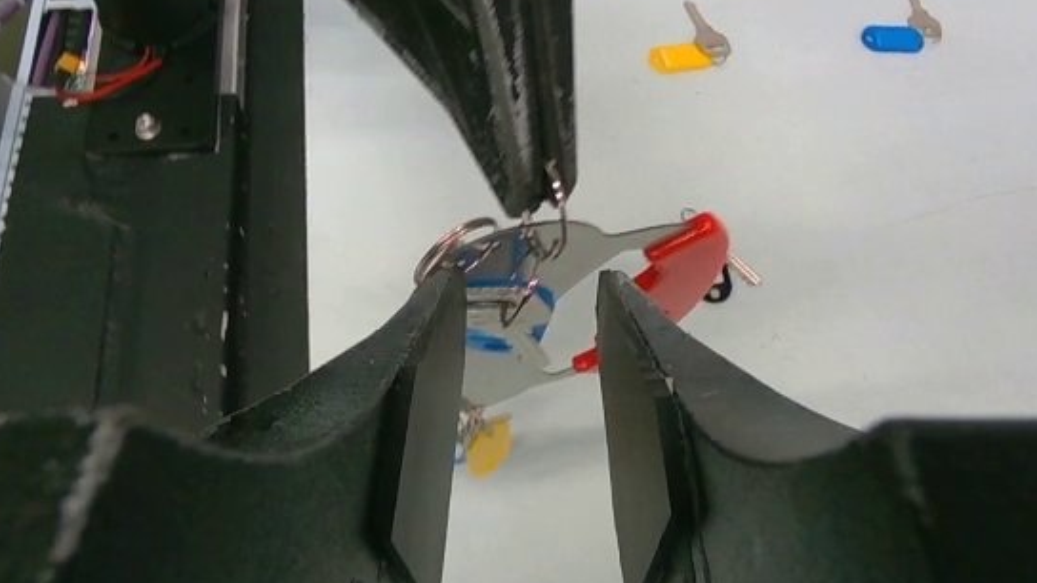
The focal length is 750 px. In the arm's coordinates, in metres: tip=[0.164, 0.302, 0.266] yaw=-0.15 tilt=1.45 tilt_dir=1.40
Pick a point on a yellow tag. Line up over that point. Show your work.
Yellow tag: pixel (487, 454)
Where the gripper would land: (471, 508)
Error right in the picture ≈ 0.006 m
Error up in the picture ≈ 0.025 m
Picture right, in the arm's axes = (cos(yaw), sin(yaw)) = (cos(-0.15), sin(-0.15)) = (0.989, -0.149)
Picture up, in the arm's axes = (-sin(yaw), cos(yaw)) = (0.149, 0.989)
Move = error right × picture right + error up × picture up = 0.006 × (0.989, -0.149) + 0.025 × (0.149, 0.989) = (0.010, 0.024) m
Target = tip + move = (0.164, 0.302) + (0.010, 0.024) = (0.174, 0.326) m
Distance to move = √(0.010² + 0.024²) = 0.026 m
Lined up already (within 0.02 m)? 0.026 ≥ 0.02, so no
